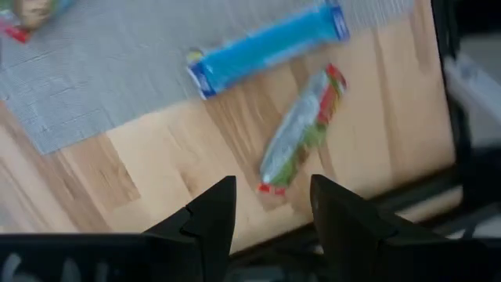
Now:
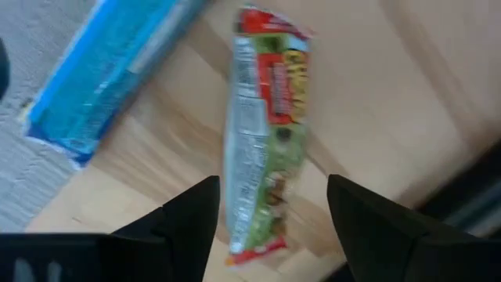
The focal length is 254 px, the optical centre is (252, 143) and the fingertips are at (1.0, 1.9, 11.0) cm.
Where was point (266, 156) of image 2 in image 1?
[304, 135]
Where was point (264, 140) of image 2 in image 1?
[308, 126]
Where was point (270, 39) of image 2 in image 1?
[334, 81]
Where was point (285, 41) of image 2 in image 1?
[340, 84]
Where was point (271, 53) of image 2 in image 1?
[332, 87]
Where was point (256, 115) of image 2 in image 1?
[311, 112]
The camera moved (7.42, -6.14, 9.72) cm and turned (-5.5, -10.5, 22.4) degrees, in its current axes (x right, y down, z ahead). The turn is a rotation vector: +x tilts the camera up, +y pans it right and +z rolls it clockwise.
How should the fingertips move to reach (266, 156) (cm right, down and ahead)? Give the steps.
In image 1: (304, 135)
Lens distortion: small
Corrected for the turn = (304, 135) rotated by (5.5, 10.5, -22.4) degrees = (342, 80)
Parallax in x = 342 - 266 = 76 px
Pixels from centre = 342 - 252 = 90 px
Depth = (focal length * move right - pixels from centre * move ahead) / parallax = (254 * 7.42 - 90 * 9.72) / 76 = (1884.68 - 874.8) / 76 = 1009.88 / 76 = 13.3 cm
Right of the camera = (x - centre x) * depth / focal length = (266 - 252) * 13.3 / 254 = 0.7 cm
Down from the camera = (y - centre y) * depth / focal length = (156 - 143) * 13.3 / 254 = 0.7 cm
From the fingertips = (right, down, depth) - fingertips = (0.7, 0.7, 13.3) - (1.0, 1.9, 11.0) = (-0.3, -1.2, 2.3) cm
If I closed now, would that point be between the fingertips? no
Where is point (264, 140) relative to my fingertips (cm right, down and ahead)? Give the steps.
In image 1: (308, 126)
Lens distortion: small
Corrected for the turn = (308, 126) rotated by (5.5, 10.5, -22.4) degrees = (343, 69)
Parallax in x = 343 - 264 = 79 px
Pixels from centre = 343 - 252 = 91 px
Depth = (focal length * move right - pixels from centre * move ahead) / parallax = (254 * 7.42 - 91 * 9.72) / 79 = (1884.68 - 884.52) / 79 = 1000.16 / 79 = 12.7 cm
Right of the camera = (x - centre x) * depth / focal length = (264 - 252) * 12.7 / 254 = 0.6 cm
Down from the camera = (y - centre y) * depth / focal length = (140 - 143) * 12.7 / 254 = -0.1 cm
From the fingertips = (right, down, depth) - fingertips = (0.6, -0.1, 12.7) - (1.0, 1.9, 11.0) = (-0.4, -2.0, 1.7) cm
If I closed now, would that point be between the fingertips? no
